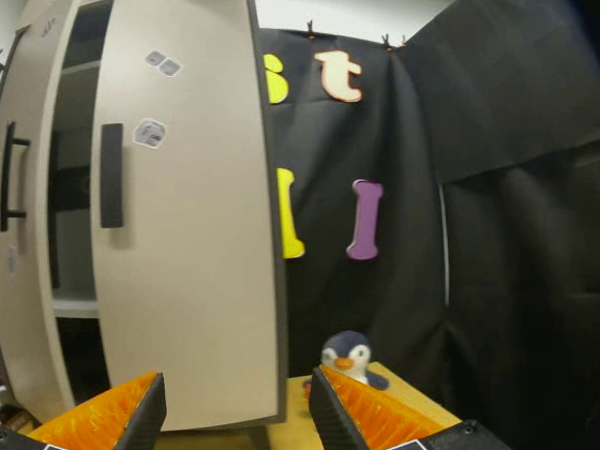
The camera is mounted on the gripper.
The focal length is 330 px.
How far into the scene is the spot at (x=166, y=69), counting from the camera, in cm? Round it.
about 35 cm
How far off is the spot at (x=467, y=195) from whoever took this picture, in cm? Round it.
about 98 cm
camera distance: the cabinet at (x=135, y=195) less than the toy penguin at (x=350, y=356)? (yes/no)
yes
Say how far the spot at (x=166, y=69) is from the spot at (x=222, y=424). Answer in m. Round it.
about 0.54 m
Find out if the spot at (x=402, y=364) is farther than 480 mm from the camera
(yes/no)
yes
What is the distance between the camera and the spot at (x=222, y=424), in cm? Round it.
about 34 cm
